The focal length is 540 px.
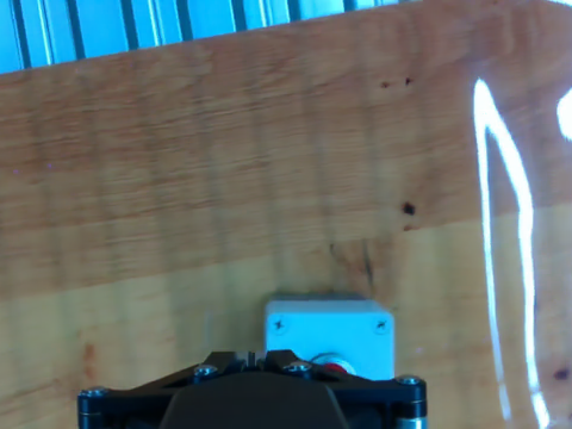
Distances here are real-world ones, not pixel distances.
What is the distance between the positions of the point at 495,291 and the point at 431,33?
0.194 meters

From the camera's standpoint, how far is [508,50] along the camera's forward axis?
1.326 ft

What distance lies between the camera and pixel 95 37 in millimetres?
392

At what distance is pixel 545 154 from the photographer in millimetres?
407

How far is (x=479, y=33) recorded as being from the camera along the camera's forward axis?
0.403 meters

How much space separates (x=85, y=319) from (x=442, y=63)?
1.059ft

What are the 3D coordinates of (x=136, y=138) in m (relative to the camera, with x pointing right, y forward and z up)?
(-0.110, 0.392, 0.056)

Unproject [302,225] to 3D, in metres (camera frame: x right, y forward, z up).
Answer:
(0.012, 0.399, -0.008)

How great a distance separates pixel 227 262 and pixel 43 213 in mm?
140

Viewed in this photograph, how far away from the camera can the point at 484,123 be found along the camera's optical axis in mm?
405

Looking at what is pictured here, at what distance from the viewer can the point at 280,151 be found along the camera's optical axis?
398 mm

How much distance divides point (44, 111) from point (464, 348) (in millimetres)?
355

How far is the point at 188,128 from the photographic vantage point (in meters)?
0.394

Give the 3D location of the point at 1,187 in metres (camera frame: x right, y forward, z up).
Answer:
(-0.209, 0.387, 0.020)

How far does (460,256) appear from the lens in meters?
0.405

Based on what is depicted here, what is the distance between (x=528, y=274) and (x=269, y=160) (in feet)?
0.684

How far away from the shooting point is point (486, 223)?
406 mm

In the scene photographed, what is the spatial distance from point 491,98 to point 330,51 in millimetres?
122
